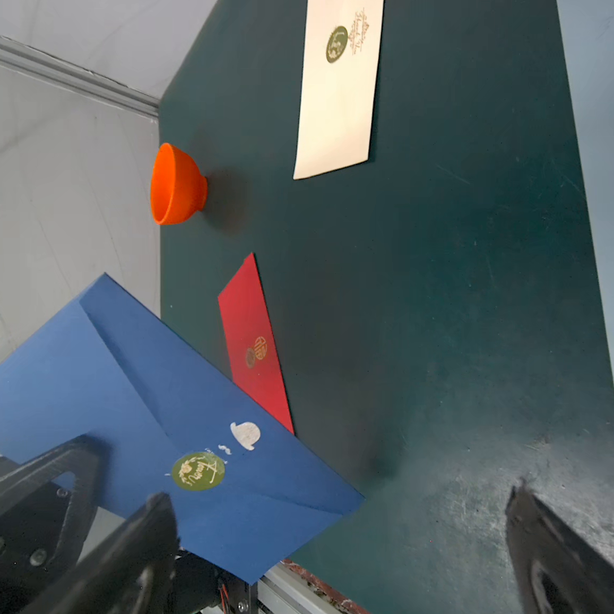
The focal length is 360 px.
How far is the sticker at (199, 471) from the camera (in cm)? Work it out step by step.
True size ~ 3.0 cm
Opposite edges: (172, 476), (225, 467)
Size in pixels = sqrt((225 - 172)**2 + (476 - 467)**2) = 54 px
Depth = focal length * true size / size in pixels = 360 * 3.0 / 54 = 20.0 cm
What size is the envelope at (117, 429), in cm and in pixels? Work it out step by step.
True size ~ 21.4 cm
Opposite edges: (20, 346), (274, 563)
Size in pixels = sqrt((274 - 20)**2 + (563 - 346)**2) = 334 px
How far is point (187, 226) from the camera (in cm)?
60.5
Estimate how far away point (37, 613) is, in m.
0.066
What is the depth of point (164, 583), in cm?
9.5
